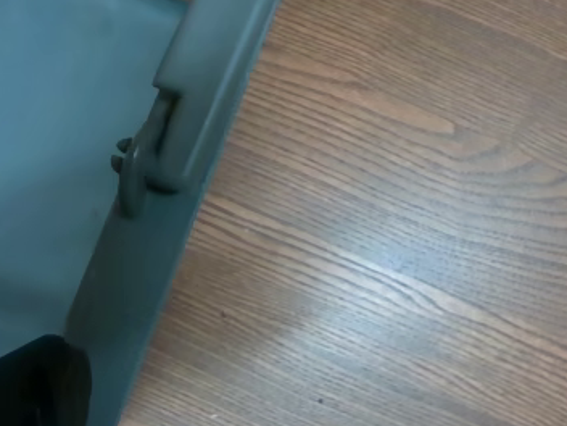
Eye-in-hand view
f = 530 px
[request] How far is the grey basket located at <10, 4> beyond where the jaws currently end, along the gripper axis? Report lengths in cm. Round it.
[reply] 33 cm.
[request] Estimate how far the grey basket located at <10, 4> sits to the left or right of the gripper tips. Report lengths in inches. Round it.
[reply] Close to 9 in to the left.
